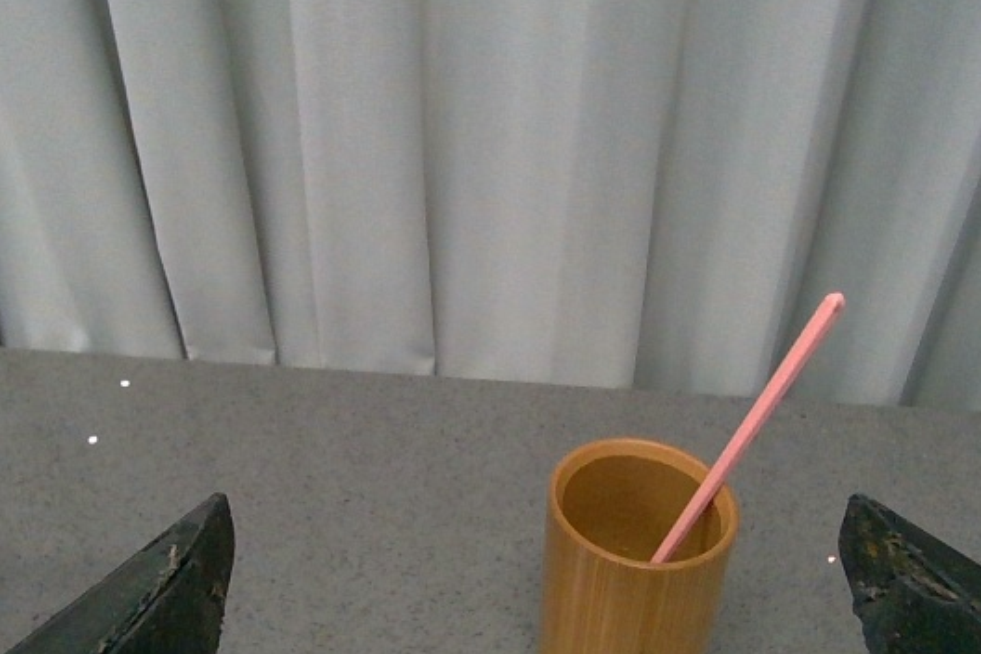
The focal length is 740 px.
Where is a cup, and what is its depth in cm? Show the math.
Position in the image: (623, 621)
Endpoints: (542, 584), (716, 604)
Span in the image = √((716 - 542)² + (604 - 584)²) = 175 px
True span ≈ 7.5 cm
Distance = focal length × true span / span in the image = 740 × 7.5 / 175 = 31.7 cm
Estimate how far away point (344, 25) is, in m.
0.48
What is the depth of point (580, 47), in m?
0.49
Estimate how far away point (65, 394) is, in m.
0.61
